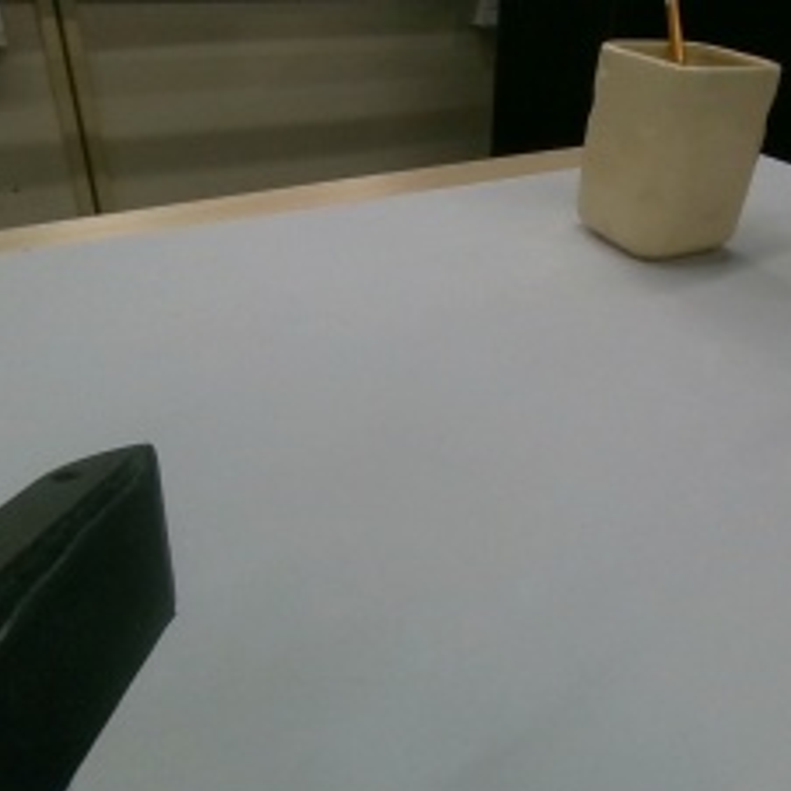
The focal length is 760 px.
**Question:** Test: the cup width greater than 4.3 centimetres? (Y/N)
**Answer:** Y

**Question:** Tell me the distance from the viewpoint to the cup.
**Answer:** roughly 41.4 centimetres

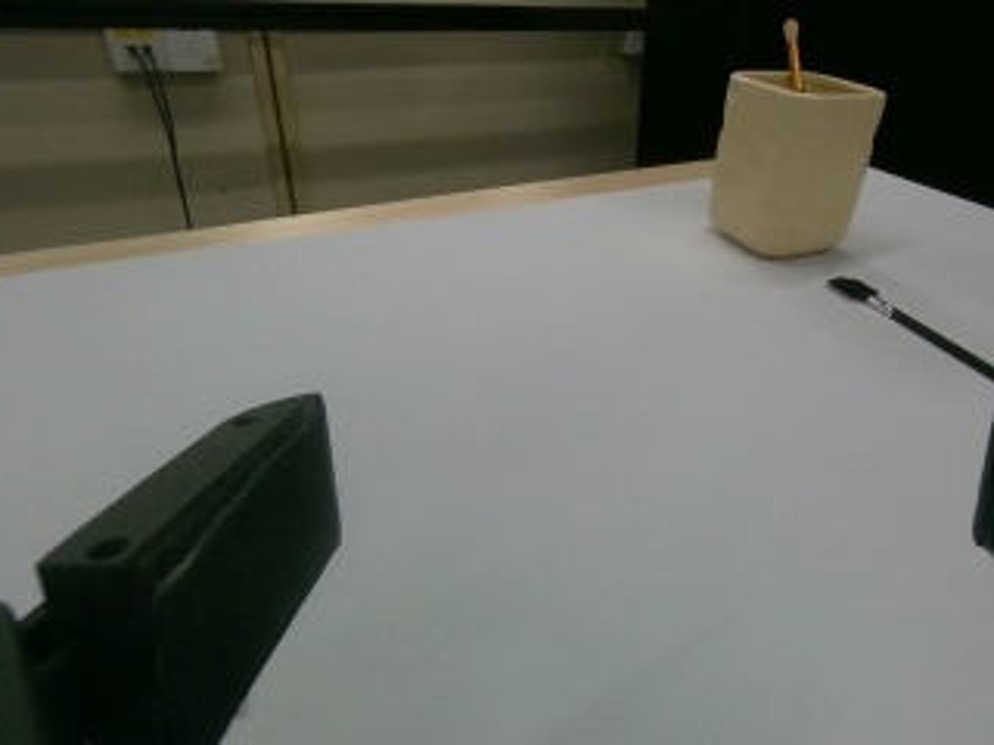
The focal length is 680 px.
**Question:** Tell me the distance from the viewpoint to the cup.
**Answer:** roughly 42.2 centimetres

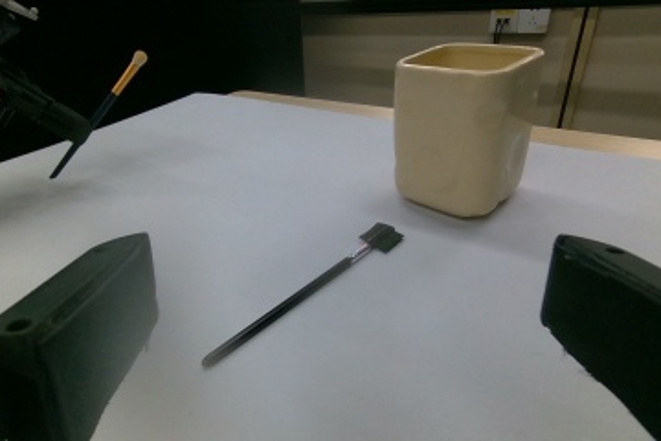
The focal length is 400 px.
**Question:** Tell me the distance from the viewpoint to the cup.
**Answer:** roughly 24.6 centimetres

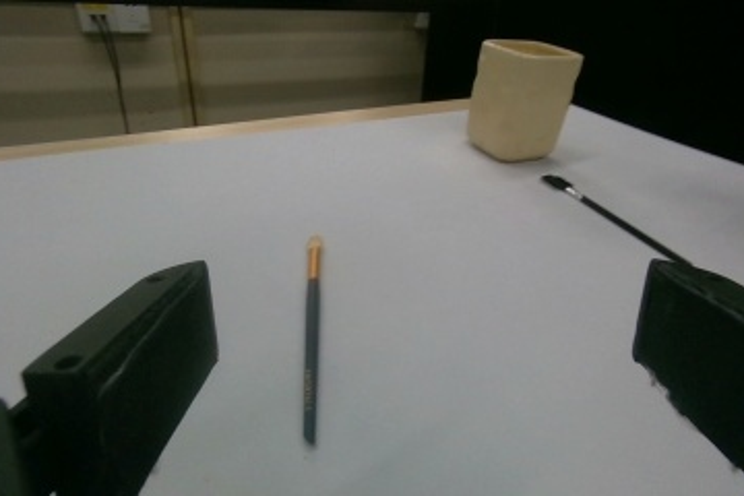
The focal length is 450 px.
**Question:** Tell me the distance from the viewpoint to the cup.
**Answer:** roughly 42.7 centimetres

